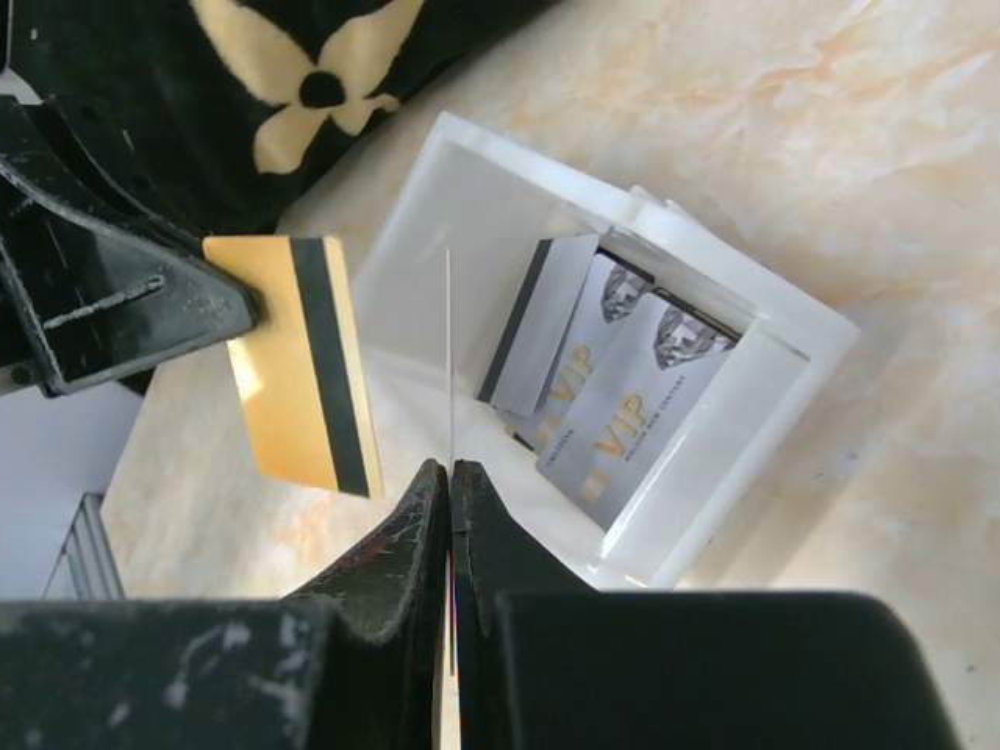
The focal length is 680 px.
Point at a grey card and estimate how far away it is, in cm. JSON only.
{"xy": [669, 352], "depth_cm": 25.4}
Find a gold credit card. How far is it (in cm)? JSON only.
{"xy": [296, 360], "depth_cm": 20.8}
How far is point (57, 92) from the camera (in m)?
0.385
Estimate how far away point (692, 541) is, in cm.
21.7
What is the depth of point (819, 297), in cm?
23.7
